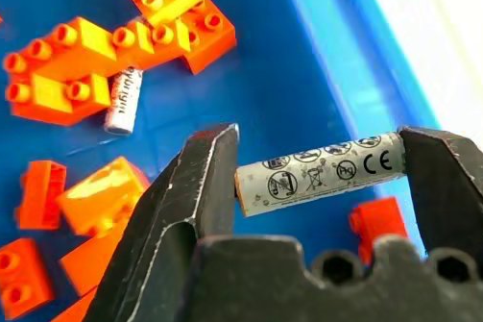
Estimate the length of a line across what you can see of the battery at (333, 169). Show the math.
Real span ≈ 4.7 cm
Opposite edges: (237, 193), (403, 152)
Span in the image = sqrt((403 - 237)^2 + (193 - 152)^2) = 171 px
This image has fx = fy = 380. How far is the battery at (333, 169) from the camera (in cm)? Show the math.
Depth = focal length * real span / span in the image = 380 * 4.7 / 171 = 10.4 cm
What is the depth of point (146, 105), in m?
0.20
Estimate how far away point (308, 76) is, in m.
0.20
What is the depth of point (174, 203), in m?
0.07
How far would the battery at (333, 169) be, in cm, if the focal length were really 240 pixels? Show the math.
Depth = focal length * real span / span in the image = 240 * 4.7 / 171 = 6.6 cm
